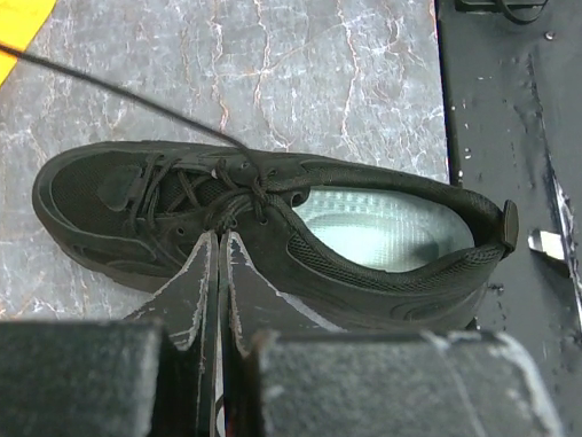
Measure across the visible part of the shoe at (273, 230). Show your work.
Physical span ≈ 25.3 cm
Opposite edges: (34, 185), (491, 272)
Span in the image = sqrt((491 - 34)^2 + (272 - 185)^2) = 465 px
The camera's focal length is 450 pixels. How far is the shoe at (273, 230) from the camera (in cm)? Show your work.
Depth = focal length * physical span / span in the image = 450 * 25.3 / 465 = 24.5 cm
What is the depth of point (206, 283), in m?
0.10
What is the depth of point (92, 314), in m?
0.31
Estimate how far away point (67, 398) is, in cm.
3.0
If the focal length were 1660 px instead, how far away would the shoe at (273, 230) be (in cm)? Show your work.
Depth = focal length * physical span / span in the image = 1660 * 25.3 / 465 = 90.3 cm
